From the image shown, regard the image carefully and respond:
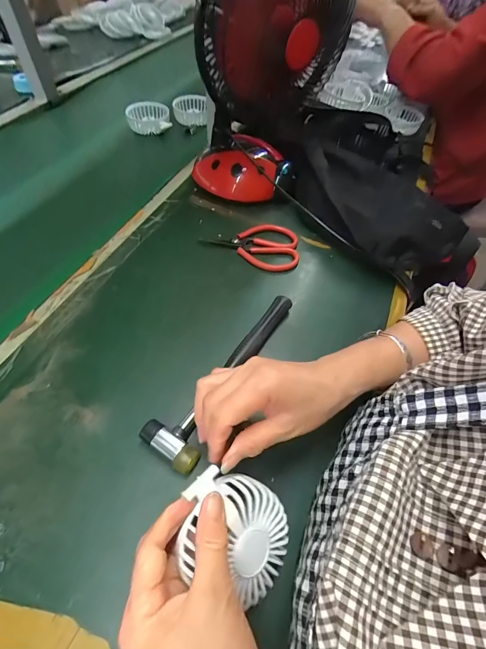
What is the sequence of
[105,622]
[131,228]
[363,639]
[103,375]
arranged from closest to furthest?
[363,639]
[105,622]
[103,375]
[131,228]

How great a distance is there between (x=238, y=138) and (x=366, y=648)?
1.943 feet

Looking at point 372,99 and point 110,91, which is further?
point 110,91

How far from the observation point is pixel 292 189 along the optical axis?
0.512 m

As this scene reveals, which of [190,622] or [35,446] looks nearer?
[190,622]

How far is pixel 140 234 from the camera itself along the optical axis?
1.592 feet

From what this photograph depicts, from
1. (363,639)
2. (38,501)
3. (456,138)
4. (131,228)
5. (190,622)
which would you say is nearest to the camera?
(363,639)

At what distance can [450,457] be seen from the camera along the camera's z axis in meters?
0.208

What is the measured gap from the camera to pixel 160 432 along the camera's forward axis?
311mm

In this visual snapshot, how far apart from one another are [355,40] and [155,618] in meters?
1.086

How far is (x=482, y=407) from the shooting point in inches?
7.71

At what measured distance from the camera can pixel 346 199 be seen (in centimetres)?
45.3

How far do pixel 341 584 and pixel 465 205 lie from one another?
0.964m

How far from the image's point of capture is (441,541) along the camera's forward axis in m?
0.188

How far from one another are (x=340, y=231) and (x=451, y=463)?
346 mm

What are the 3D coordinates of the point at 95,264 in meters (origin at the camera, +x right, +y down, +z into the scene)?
(-0.207, -0.084, 0.451)

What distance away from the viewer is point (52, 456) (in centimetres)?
31.0

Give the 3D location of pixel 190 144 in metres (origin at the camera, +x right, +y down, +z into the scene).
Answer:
(-0.115, -0.393, 0.704)

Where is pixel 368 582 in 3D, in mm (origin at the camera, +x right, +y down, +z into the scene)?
(65, 133, 166)

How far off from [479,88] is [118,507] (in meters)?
0.791

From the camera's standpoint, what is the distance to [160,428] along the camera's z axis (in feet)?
1.037

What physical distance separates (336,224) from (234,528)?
40.1 centimetres

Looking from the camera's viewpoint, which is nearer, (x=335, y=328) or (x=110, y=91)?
(x=335, y=328)
